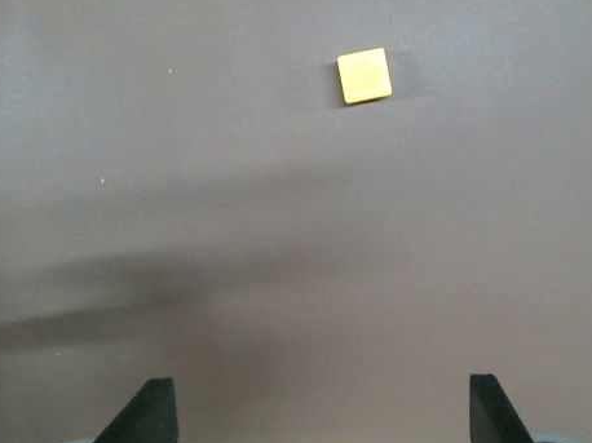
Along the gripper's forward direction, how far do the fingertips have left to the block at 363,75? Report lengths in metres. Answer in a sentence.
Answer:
To be level with the block at 363,75, the gripper must still advance 0.380 metres.
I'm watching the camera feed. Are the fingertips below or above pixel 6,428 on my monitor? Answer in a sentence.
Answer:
The fingertips appear above pixel 6,428 in the 2D image.
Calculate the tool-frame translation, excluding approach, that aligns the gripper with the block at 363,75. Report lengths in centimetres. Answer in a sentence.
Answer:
To line the gripper up with the block at 363,75 in its own frame, it should move 2.2 centimetres right and 15.0 centimetres up.
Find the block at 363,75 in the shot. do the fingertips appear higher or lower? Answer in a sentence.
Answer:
The fingertips are lower in the shot.
